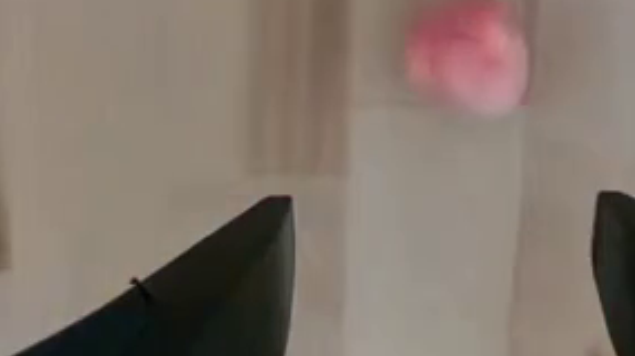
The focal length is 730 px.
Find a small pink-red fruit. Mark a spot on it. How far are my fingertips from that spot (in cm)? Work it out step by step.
Where the fingertips would meet: pixel (444, 224), depth ≈ 10.9 cm
Small pink-red fruit: pixel (463, 54), depth ≈ 16.1 cm
Forward = object depth − fingertip depth = 16.1 − 10.9 = 5.2 cm
Right of the fingertips ≈ 0.9 cm
Down from the fingertips ≈ -2.9 cm
Total distance = √(forward² + right² + down²) = √(5.2² + 0.9² + (-2.9)²) = 6.0 cm
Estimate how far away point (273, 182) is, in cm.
19.4
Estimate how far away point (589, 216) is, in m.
0.196
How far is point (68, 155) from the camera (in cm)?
19.3
